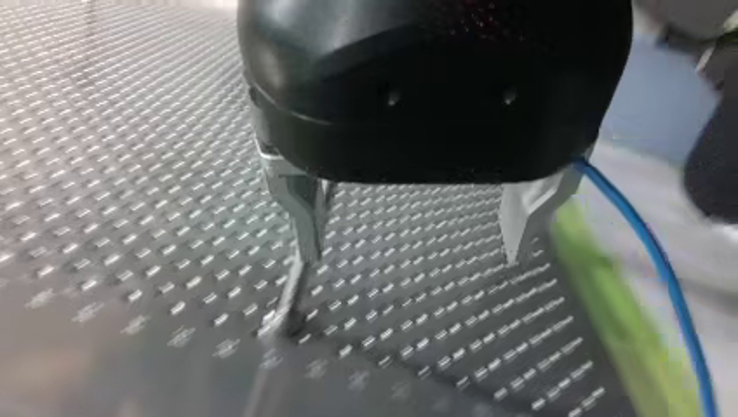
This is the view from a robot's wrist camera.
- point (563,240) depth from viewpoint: 0.442 meters
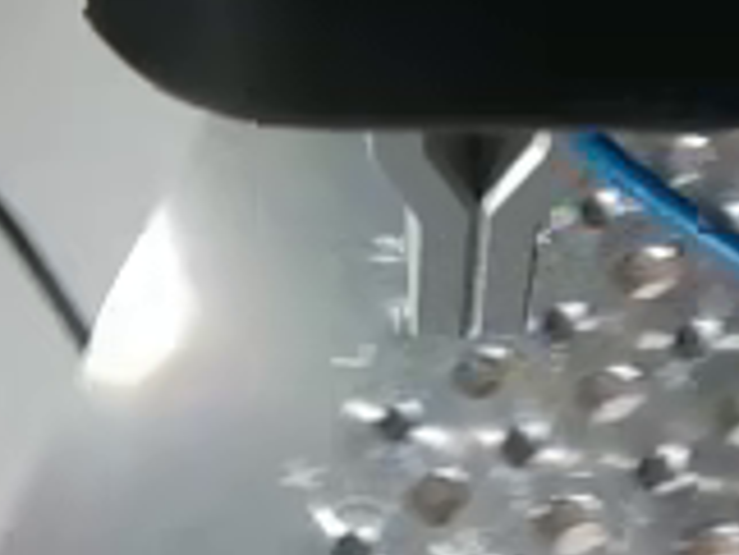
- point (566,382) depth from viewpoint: 0.203 meters
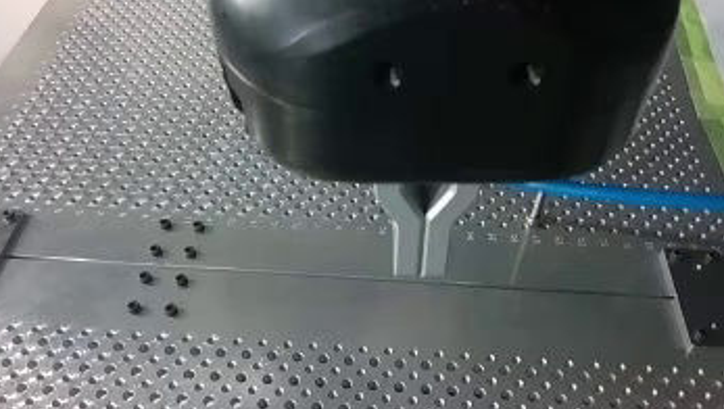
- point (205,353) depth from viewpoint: 0.491 meters
